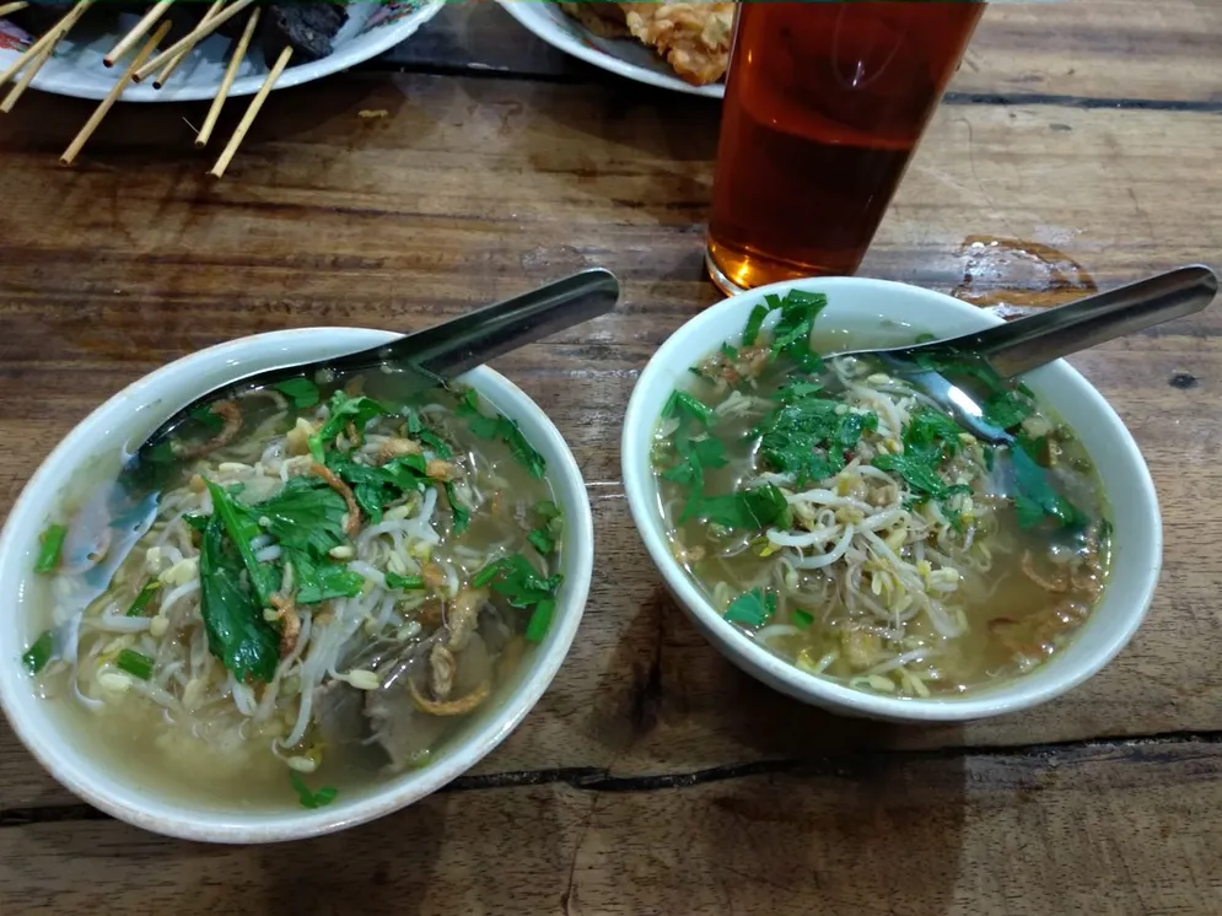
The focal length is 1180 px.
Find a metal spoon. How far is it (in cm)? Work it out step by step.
Pixel: (432, 345)
Opposite edges: (138, 448), (617, 290)
Apparent size = √((617 - 138)² + (448 - 290)²) = 504 px
Actual size ≈ 11.8 cm
Distance from the camera = focal length × actual size / apparent size = 1180 × 11.8 / 504 = 27.6 cm
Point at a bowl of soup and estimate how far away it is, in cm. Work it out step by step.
Pixel: (884, 506)
Opposite edges: (630, 403), (1142, 617)
Apparent size = √((1142 - 630)² + (617 - 403)²) = 555 px
Actual size ≈ 13.1 cm
Distance from the camera = focal length × actual size / apparent size = 1180 × 13.1 / 555 = 27.9 cm
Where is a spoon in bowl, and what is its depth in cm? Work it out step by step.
Pixel: (391, 366)
Opposite edges: (62, 553), (597, 268)
Apparent size = √((597 - 62)² + (553 - 268)²) = 606 px
Actual size ≈ 14.1 cm
Distance from the camera = focal length × actual size / apparent size = 1180 × 14.1 / 606 = 27.5 cm
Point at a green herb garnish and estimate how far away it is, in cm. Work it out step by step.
Pixel: (233, 610)
Opposite edges: (208, 523), (257, 679)
Apparent size = √((257 - 208)² + (679 - 523)²) = 164 px
Actual size ≈ 3.4 cm
Distance from the camera = focal length × actual size / apparent size = 1180 × 3.4 / 164 = 24.5 cm
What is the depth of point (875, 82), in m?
0.288
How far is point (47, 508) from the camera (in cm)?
25.3
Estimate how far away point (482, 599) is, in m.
0.264
